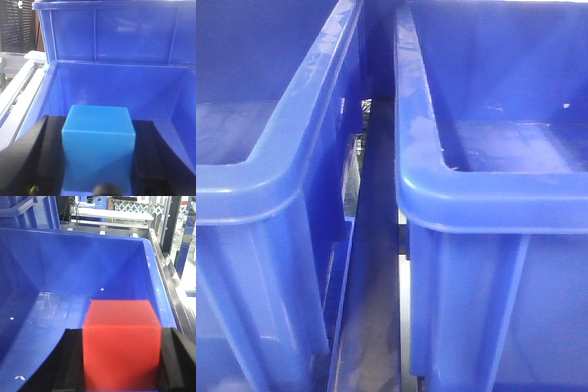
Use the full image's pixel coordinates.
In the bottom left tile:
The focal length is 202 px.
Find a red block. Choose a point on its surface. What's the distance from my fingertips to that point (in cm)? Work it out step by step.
Where the fingertips would meet: at (119, 338), depth ≈ 12.0 cm
Red block: at (120, 345), depth ≈ 8.5 cm
Forward = object depth - fingertip depth = 8.5 - 12.0 = -3.5 cm
Right of the fingertips ≈ 0.1 cm
Down from the fingertips ≈ -0.6 cm
Total distance = sqrt(forward^2 + right^2 + down^2) = sqrt((-3.5)^2 + 0.1^2 + (-0.6)^2) = 3.6 cm
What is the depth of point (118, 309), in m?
0.103
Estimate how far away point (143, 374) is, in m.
0.087
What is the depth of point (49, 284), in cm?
52.0
